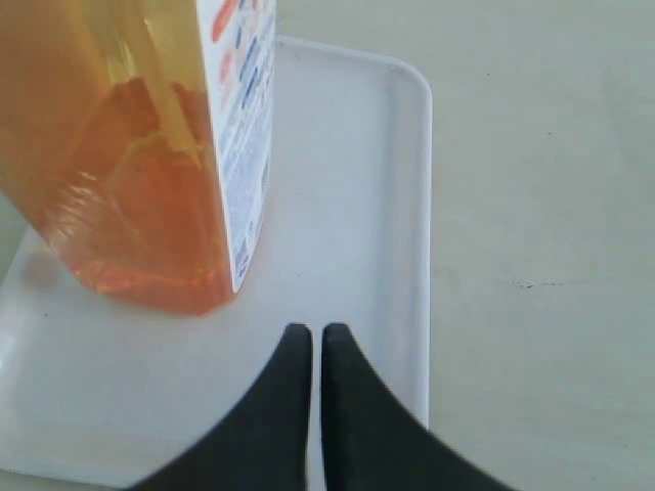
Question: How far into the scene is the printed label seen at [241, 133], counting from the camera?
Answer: Roughly 15.8 centimetres.

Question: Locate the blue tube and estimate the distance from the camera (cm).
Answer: This image doesn't seem to have a blue tube in it.

